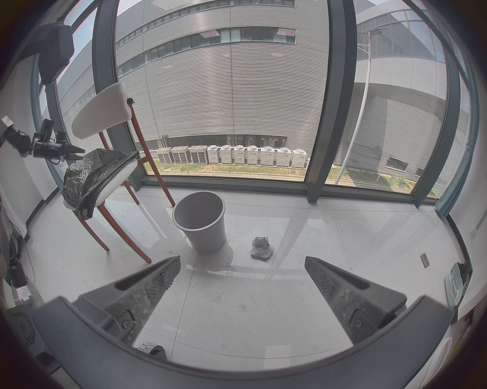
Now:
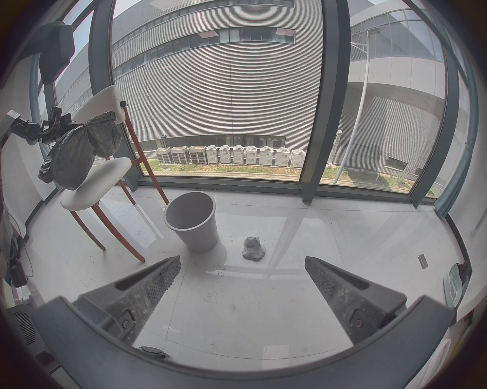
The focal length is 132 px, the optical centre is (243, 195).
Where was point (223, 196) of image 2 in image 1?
[228, 196]
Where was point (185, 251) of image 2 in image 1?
[192, 251]
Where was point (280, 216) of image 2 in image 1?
[286, 216]
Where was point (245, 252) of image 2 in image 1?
[254, 252]
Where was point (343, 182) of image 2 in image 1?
[344, 182]
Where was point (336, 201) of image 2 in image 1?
[340, 201]
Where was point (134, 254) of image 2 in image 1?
[140, 254]
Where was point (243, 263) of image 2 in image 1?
[252, 263]
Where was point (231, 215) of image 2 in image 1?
[237, 215]
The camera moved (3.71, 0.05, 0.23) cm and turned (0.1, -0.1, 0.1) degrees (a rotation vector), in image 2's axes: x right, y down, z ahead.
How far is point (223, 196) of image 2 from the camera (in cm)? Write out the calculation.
Same point in image 1: (228, 196)
Lens distortion: small
With the camera's turn undone = (228, 196) rotated by (-0.1, 0.1, -0.1) degrees = (228, 196)
Disparity in x = 228 − 223 = 5 px, too small to triangulate
Depth by eye ≈ 86.8 cm
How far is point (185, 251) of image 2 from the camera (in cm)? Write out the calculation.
Same point in image 1: (192, 251)
Lens distortion: too large to triangulate
Depth by eye ≈ 58.0 cm
